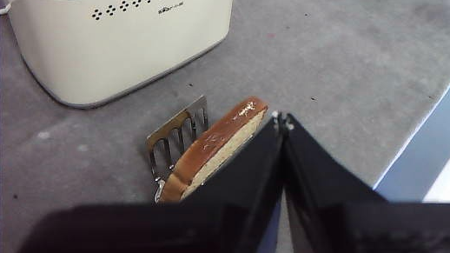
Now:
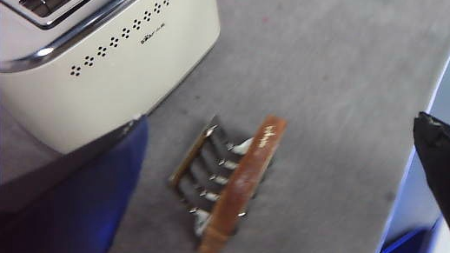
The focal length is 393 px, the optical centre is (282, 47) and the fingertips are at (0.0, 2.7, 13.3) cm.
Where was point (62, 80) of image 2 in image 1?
[83, 18]
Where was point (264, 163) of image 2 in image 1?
[239, 129]
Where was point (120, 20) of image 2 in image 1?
out of view
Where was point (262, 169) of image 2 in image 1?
[236, 133]
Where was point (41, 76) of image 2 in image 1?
[67, 7]
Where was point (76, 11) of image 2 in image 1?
out of view
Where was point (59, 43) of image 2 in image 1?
out of view
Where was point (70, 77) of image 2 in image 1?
[91, 19]
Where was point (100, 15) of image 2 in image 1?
out of view
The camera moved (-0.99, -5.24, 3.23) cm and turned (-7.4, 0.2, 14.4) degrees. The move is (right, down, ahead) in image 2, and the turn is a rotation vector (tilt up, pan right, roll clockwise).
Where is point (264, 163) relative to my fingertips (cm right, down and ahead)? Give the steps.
Match in image 1: (239, 129)
Lens distortion: small
Without the rotation = (239, 129) rotated by (7.4, -0.2, -14.4) degrees = (254, 86)
Disparity in y = 86 − 163 = -77 px
Pixels from centre = 86 − 47 = 39 px
Depth = (focal length × move down − pixels from centre × move ahead) / disparity = (393 × (-5.24) − 39 × 3.23) / (-77) = (-2059.32 − 125.97) / (-77) = -2185.29 / (-77) = 28.4 cm
Right of the camera = (x − centre x) × depth / focal length = (264 − 282) × 28.4 / 393 = -1.3 cm
Down from the camera = (y − centre y) × depth / focal length = (163 − 47) × 28.4 / 393 = 8.4 cm
Offset = (right, down, depth) − fingertips = (-1.3, 8.4, 28.4) − (0.0, 2.7, 13.3) = (-1.3, 5.7, 15.1) cm
Between the fingers? no
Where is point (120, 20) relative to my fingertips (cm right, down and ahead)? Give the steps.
Match in image 1: out of view, so can't triangulate
Estimated depth ≈ 35.0 cm
Right of the camera = (x − centre x) × depth / focal length = (120 − 282) × 35.0 / 393 = -14.4 cm
Down from the camera = (y − centre y) × depth / focal length = (20 − 47) × 35.0 / 393 = -2.4 cm
Offset = (right, down, depth) − fingertips = (-14.4, -2.4, 35.0) − (0.0, 2.7, 13.3) = (-14.4, -5.1, 21.7) cm
Between the fingers? no
